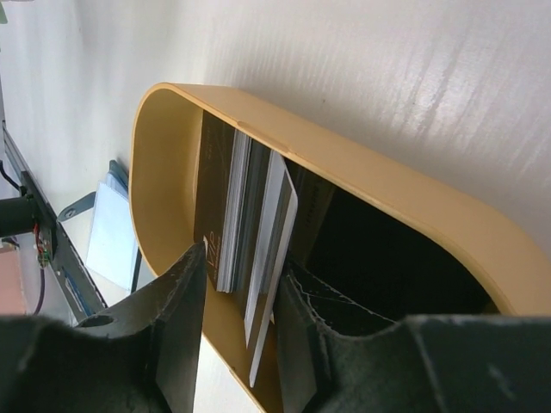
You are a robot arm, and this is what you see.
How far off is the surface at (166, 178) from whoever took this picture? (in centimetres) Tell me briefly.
From the viewpoint of this photo, the surface at (166, 178) is 20.5 centimetres away.
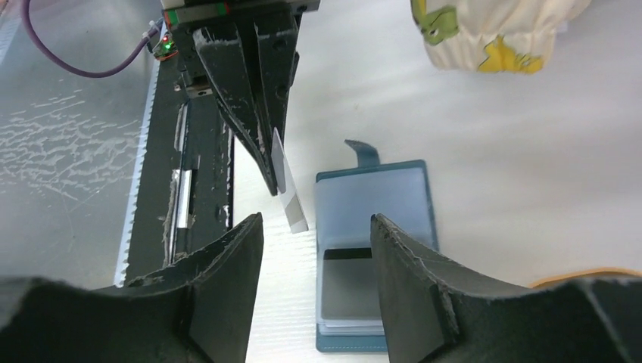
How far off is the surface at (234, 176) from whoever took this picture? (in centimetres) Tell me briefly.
From the viewpoint of this photo, the surface at (234, 176) is 35.4 centimetres away.
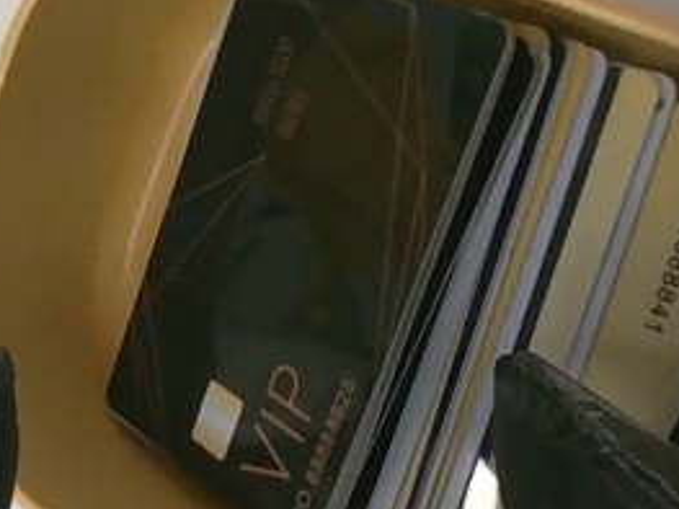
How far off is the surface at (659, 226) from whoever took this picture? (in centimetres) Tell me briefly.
From the viewpoint of this photo, the surface at (659, 226) is 15.1 centimetres away.
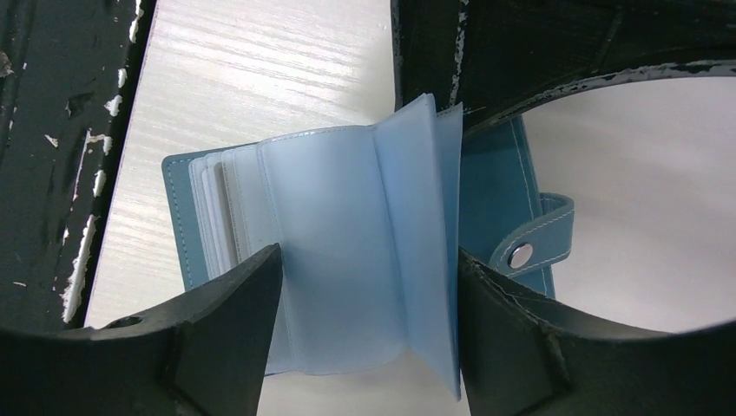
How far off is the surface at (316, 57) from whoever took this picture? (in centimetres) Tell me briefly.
From the viewpoint of this photo, the surface at (316, 57) is 16.9 centimetres away.
